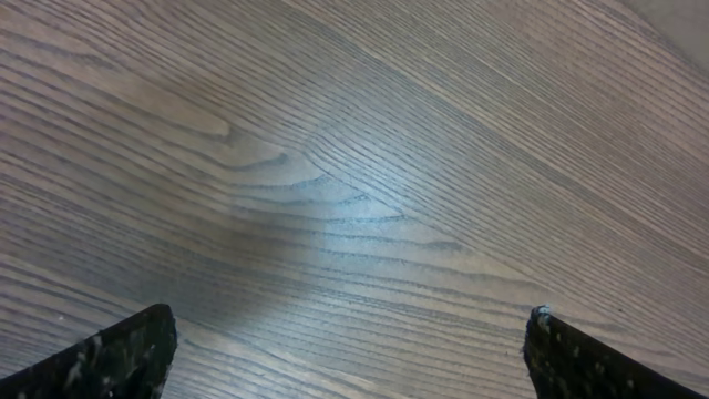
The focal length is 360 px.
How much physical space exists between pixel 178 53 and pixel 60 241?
13.0 centimetres

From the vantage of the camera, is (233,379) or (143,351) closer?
(143,351)

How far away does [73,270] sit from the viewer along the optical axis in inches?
8.15

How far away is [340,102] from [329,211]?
0.245 ft

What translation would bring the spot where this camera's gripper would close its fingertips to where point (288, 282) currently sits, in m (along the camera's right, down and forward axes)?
(-0.044, 0.021, 0.145)

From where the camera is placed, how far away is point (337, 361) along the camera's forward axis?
0.25 m

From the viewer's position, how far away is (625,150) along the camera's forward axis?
1.036 feet

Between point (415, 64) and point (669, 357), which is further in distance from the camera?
point (669, 357)

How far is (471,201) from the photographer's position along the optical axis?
0.28 metres

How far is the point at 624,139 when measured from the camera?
315mm

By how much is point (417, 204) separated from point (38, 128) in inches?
9.32

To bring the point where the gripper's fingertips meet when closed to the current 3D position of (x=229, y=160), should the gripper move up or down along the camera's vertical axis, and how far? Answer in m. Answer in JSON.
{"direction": "up", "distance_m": 0.059}

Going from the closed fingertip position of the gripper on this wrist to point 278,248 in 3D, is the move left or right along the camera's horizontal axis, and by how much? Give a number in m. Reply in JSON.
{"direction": "left", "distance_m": 0.050}

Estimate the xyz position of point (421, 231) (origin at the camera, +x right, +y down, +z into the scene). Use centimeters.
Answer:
(4.8, 2.2, 26.5)

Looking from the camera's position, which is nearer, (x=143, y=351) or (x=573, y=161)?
(x=143, y=351)

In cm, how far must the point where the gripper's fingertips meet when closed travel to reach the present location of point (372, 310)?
16.9

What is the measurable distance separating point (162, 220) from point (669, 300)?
43.8 centimetres

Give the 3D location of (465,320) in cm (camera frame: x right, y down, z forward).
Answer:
(8.5, 9.3, 27.8)

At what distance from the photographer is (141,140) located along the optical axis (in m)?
0.21

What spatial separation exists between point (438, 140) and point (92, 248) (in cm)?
23.5

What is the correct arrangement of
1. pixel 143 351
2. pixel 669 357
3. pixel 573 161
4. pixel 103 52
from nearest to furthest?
1. pixel 143 351
2. pixel 103 52
3. pixel 573 161
4. pixel 669 357

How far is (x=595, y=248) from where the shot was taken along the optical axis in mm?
310

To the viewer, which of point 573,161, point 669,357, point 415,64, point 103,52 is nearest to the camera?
point 103,52

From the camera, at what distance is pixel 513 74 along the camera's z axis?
0.928ft

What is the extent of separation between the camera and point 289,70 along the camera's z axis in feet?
0.78

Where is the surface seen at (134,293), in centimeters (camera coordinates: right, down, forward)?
(-13.4, 5.6, 21.6)

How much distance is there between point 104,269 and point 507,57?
1.041 ft
